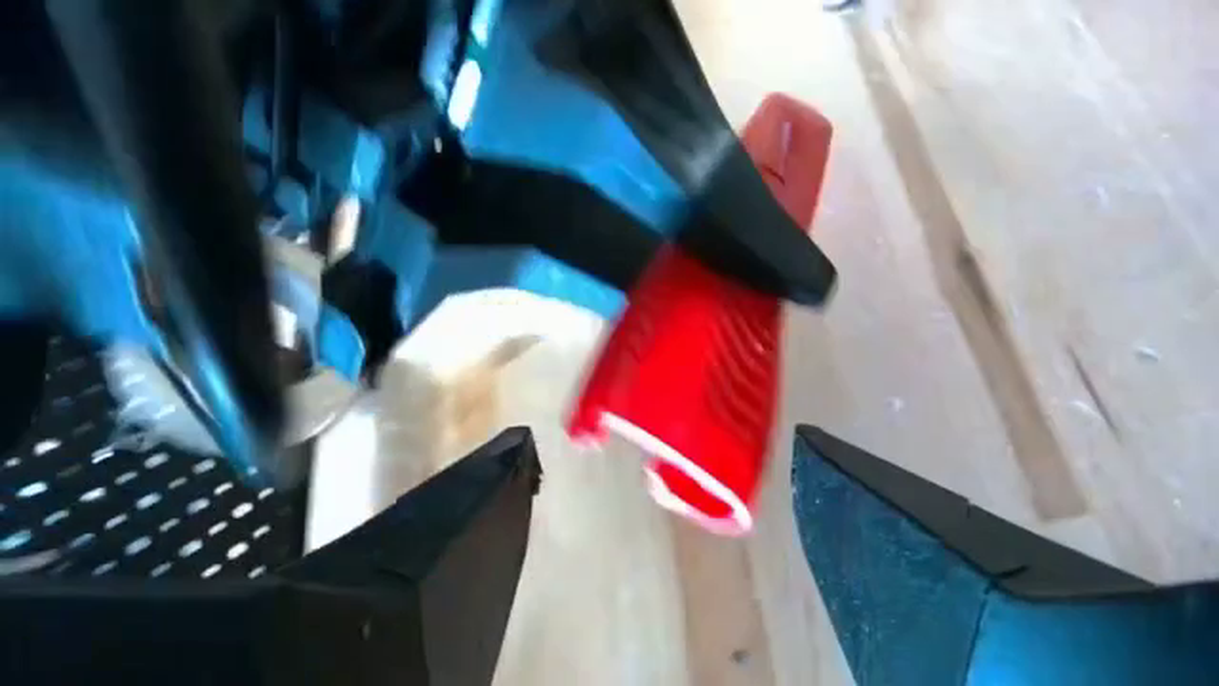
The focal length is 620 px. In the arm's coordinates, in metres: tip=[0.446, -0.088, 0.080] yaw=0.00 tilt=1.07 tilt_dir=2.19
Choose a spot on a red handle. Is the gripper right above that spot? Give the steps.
Red handle: at (701, 382)
Spot straight below the gripper: (670, 455)
Offset right in the image ~ 0.013 m
Offset up in the image ~ 0.009 m
Image right, in the arm's axes = (cos(yaw), sin(yaw)) = (cos(0.00), sin(0.00)) = (1.000, 0.000)
Image up, in the arm's axes = (-sin(yaw), cos(yaw)) = (0.000, 1.000)
Move = offset right * image right + offset up * image up = 0.013 * (1.000, 0.000) + 0.009 * (0.000, 1.000) = (0.013, 0.009) m
New position = tip + move = (0.446, -0.088) + (0.013, 0.009) = (0.459, -0.079) m
Distance to move = sqrt(0.013**2 + 0.009**2) = 0.016 m
Lined up (within 0.02 m)? 0.016 < 0.02, so yes
